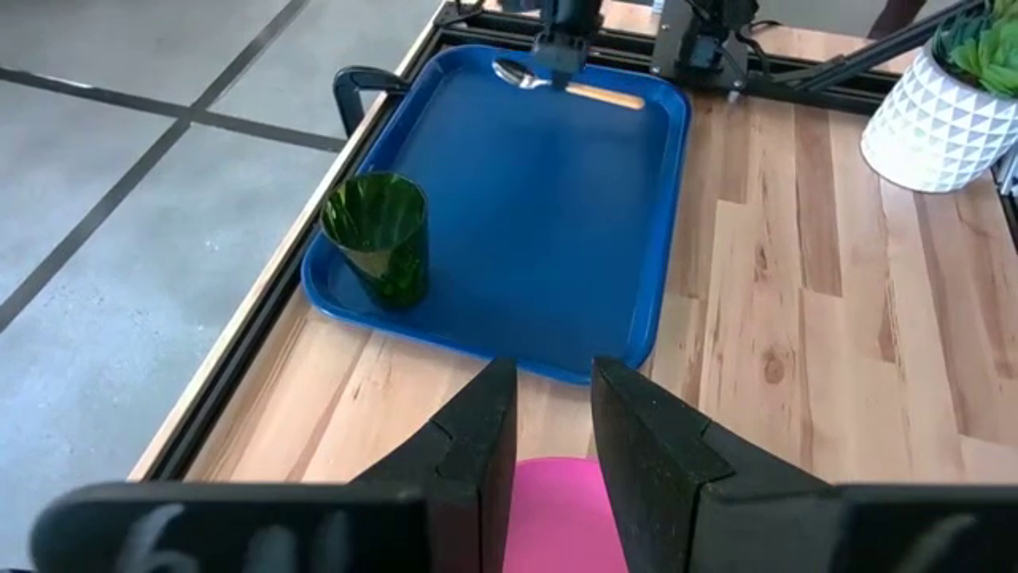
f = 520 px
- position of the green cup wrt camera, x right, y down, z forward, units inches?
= [-4.9, -3.1, 18.5]
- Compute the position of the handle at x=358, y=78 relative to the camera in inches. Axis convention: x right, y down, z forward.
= [-7.8, -10.7, 25.8]
